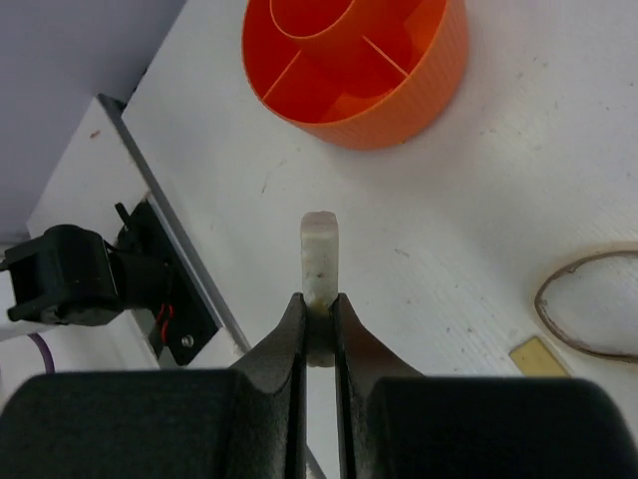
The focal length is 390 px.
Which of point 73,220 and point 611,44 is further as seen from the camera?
point 73,220

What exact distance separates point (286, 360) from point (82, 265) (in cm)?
33.3

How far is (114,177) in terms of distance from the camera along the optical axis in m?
0.519

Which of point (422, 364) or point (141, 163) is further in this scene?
point (141, 163)

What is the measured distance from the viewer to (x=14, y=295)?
322 mm

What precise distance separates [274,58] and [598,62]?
22.2cm

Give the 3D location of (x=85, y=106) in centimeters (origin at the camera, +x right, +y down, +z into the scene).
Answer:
(-34.3, -19.8, 55.0)

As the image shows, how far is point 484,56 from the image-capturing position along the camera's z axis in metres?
0.286

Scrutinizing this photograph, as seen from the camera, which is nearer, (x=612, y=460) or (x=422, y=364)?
(x=612, y=460)

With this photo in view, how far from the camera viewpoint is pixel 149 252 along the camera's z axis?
1.523 feet

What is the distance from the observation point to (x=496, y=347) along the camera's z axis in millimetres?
276

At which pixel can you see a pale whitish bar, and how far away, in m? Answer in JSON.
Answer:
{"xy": [319, 254], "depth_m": 0.118}

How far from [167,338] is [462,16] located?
1.376ft

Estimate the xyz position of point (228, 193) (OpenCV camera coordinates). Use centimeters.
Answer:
(-10.5, -5.6, 42.0)

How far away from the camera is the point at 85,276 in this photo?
34.1cm

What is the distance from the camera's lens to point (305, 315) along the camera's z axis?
4.68 inches

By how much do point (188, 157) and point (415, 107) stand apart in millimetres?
300

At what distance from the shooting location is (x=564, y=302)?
0.255 metres

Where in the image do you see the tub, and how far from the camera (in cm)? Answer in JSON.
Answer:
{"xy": [360, 70], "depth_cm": 26.0}
